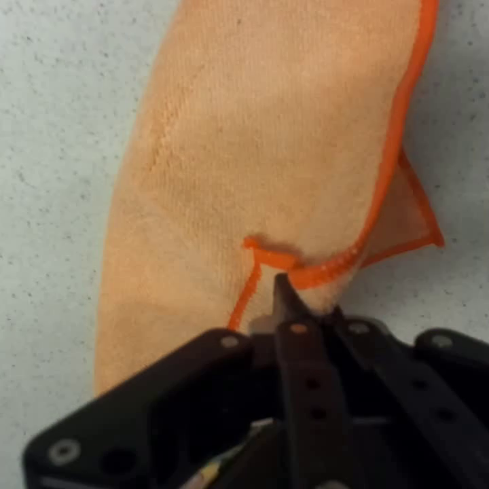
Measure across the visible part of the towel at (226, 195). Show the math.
Actual span ≈ 16.3 cm
Edge pixels: (113, 195), (425, 195)
Apparent span = 425 − 113 = 312 px
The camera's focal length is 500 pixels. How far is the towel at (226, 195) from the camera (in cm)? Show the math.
Distance = focal length × actual span ÷ apparent span = 500 × 16.3 ÷ 312 = 26.1 cm
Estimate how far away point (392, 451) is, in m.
0.089
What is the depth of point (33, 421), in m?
0.352
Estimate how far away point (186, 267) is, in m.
0.272
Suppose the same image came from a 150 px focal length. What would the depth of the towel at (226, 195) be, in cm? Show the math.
Distance = focal length × actual span ÷ apparent span = 150 × 16.3 ÷ 312 = 7.8 cm
